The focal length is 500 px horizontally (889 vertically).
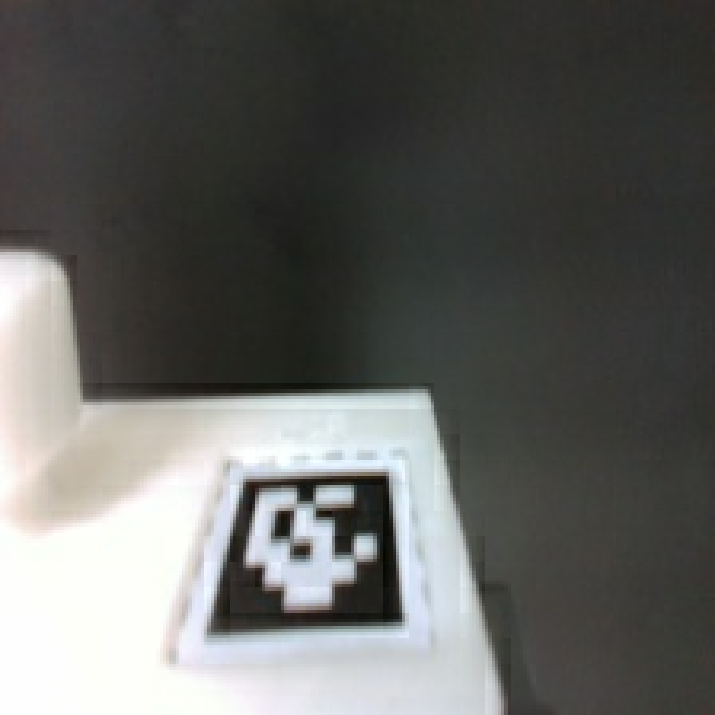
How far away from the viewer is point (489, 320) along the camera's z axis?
13.6 centimetres

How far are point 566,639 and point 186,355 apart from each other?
12.4 cm

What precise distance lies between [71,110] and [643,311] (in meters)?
0.148

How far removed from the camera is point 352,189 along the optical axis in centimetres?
12.7

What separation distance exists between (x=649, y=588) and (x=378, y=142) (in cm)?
11.5

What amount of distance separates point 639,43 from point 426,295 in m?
0.062

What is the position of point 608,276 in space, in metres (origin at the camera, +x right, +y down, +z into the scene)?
(0.065, -0.011, 0.135)

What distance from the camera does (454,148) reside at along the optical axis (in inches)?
4.96

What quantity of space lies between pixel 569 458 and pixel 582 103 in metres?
0.056

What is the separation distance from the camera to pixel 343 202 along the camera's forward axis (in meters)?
0.127

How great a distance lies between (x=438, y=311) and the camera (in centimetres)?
13.5

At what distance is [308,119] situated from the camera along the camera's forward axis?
0.404 ft

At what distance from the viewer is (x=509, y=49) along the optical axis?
0.400 ft

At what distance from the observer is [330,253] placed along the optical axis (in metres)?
0.130

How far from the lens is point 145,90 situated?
0.394ft

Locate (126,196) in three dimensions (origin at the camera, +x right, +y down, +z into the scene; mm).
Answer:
(-58, -22, 125)

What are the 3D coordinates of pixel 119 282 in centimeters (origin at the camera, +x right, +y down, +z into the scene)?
(-6.2, -1.0, 12.9)

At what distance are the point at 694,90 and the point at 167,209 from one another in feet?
0.434
